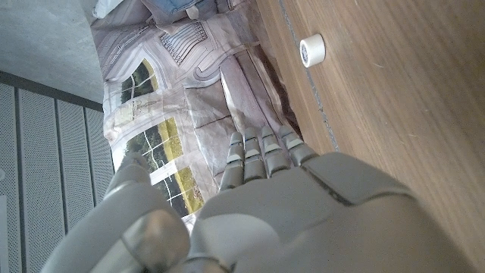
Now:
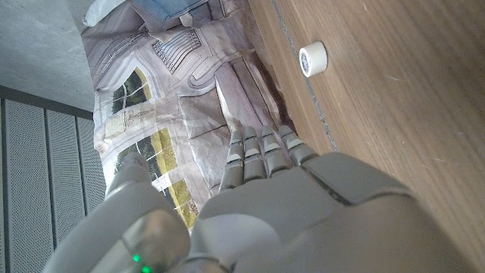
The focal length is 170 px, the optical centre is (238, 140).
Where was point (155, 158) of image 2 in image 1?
[162, 145]
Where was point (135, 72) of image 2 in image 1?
[142, 63]
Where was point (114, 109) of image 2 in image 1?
[123, 99]
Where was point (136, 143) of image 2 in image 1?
[144, 132]
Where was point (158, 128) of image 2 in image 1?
[164, 118]
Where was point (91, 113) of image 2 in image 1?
[99, 104]
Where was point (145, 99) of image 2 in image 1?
[152, 90]
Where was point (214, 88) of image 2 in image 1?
[219, 80]
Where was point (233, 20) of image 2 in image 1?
[238, 13]
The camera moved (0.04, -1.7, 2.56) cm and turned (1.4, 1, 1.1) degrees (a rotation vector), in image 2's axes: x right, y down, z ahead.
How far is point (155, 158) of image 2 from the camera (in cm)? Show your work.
In image 1: (162, 145)
Lens distortion: small
Corrected for the turn = (162, 145) rotated by (-1.4, -1, -1.1) degrees = (158, 151)
Parallax in y = 151 - 158 = -7 px, too small to triangulate
Estimated depth ≈ 59.4 cm
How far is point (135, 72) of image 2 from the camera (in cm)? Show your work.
In image 1: (142, 63)
Lens distortion: small, but non-square pixels can throw off triangulation
Estimated depth ≈ 75.6 cm
